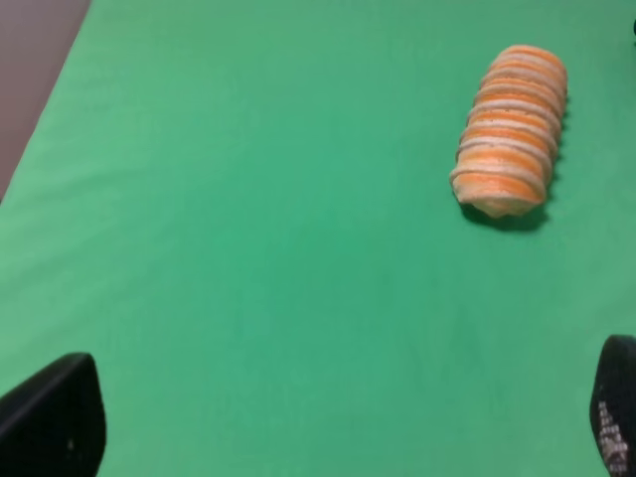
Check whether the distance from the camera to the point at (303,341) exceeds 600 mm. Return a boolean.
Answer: false
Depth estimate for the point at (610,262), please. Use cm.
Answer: 39.9 cm
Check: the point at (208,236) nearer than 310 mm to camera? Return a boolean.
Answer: false
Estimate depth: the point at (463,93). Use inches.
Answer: 18.4 in
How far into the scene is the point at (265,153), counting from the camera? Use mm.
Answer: 433 mm
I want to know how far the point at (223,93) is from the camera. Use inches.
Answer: 18.0 in
